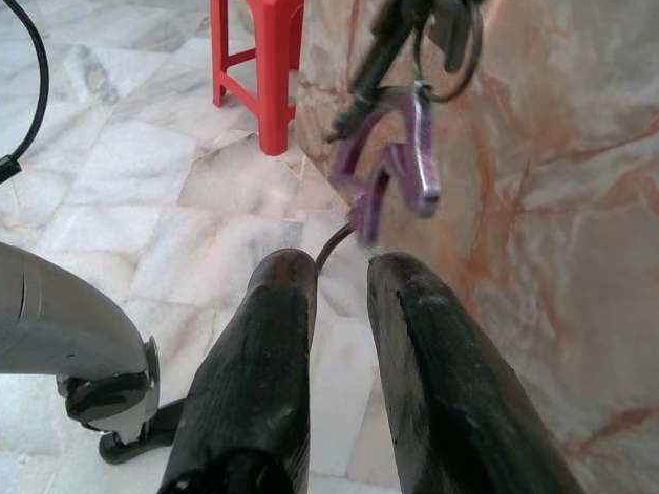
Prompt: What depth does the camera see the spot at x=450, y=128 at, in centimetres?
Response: 52 cm or so.

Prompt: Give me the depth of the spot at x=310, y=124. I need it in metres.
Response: The camera is 0.81 m from the spot at x=310, y=124.

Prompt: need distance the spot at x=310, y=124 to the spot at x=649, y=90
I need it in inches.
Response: Straight line: 23 in.

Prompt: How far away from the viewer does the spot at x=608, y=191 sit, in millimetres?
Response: 384 mm from the camera.

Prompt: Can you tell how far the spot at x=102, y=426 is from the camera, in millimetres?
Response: Roughly 476 mm from the viewpoint.

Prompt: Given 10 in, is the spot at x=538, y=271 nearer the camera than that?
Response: No

